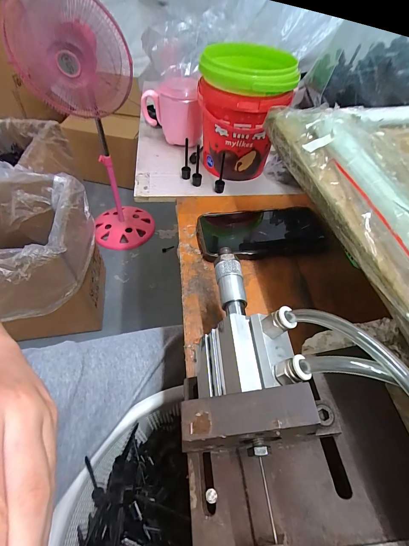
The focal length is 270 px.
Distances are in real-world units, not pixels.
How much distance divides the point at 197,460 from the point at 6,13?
112.7 centimetres

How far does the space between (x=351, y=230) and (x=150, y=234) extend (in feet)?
4.11

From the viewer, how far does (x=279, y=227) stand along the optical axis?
539mm

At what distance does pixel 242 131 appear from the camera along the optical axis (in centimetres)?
38.4

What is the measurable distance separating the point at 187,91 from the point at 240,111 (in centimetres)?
13.1

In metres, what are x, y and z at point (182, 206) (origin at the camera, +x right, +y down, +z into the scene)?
(-0.033, -0.098, 0.405)

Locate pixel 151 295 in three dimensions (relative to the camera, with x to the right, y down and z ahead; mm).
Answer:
(-225, 96, 1170)

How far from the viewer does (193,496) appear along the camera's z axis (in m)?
0.18

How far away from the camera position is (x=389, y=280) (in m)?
0.16

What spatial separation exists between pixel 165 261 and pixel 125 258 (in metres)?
0.19

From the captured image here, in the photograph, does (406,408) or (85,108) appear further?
(85,108)

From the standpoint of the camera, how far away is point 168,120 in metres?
0.53

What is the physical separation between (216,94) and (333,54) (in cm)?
17.0

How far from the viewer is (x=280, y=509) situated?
0.17 meters

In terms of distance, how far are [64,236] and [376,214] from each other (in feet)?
2.35

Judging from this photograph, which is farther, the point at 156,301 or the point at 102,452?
the point at 156,301

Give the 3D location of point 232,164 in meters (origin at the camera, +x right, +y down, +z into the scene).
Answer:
(0.044, -0.173, 0.434)

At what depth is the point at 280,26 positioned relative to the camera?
42.0cm

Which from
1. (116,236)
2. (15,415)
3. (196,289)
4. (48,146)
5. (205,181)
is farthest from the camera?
(116,236)

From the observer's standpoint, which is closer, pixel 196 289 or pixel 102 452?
pixel 196 289

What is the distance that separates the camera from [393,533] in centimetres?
15.1

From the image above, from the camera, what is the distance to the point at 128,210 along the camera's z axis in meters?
1.42

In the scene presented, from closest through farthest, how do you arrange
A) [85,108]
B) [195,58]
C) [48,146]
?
[195,58] < [85,108] < [48,146]
